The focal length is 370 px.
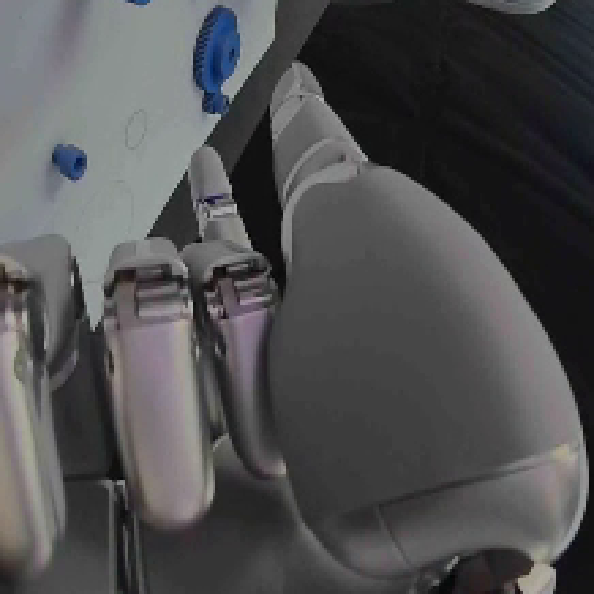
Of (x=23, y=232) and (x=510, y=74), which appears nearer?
(x=23, y=232)

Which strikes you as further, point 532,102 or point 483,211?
point 532,102

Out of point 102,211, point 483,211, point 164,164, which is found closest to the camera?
point 102,211

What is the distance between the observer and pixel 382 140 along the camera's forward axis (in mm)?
883

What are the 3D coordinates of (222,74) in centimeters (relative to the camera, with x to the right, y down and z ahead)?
(-6.2, -14.0, 26.5)

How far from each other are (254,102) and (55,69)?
1.065 ft

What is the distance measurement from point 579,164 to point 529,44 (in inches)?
23.56

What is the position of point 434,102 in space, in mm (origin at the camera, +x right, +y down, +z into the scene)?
(411, -454, 965)

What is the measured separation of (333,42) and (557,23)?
1469 mm

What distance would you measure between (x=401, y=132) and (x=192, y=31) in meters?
0.790

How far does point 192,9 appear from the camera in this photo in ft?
0.705

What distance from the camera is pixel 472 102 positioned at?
992mm

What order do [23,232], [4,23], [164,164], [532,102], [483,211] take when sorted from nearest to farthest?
[4,23] → [23,232] → [164,164] → [483,211] → [532,102]

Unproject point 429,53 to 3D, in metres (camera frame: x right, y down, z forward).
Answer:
(0.449, -0.648, 1.059)

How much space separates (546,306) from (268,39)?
809mm

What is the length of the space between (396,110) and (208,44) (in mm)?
815

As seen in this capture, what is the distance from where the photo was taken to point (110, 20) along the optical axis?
0.144 m

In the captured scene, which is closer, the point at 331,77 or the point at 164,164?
the point at 164,164

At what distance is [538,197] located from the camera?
88.9cm

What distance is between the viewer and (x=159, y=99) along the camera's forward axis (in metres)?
0.225

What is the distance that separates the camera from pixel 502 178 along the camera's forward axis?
893 millimetres

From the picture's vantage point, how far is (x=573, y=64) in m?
1.256

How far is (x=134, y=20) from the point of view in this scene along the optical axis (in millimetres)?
164
